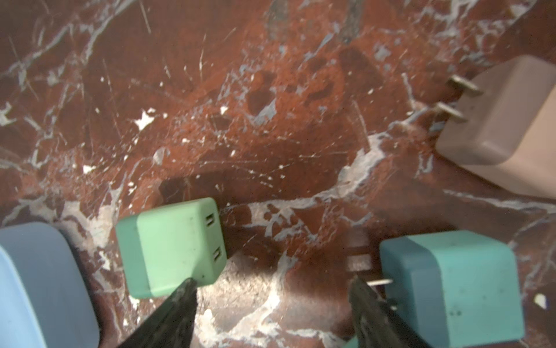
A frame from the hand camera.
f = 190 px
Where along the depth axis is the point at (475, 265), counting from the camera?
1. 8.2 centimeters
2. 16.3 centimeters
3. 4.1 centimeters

1.

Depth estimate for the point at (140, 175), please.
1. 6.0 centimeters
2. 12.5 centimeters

2.

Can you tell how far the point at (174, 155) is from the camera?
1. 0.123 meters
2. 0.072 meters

1.

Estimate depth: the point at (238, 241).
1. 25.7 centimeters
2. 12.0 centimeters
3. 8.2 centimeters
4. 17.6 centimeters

2.

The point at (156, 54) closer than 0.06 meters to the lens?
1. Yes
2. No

2.

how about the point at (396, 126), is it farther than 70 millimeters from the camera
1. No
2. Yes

2.

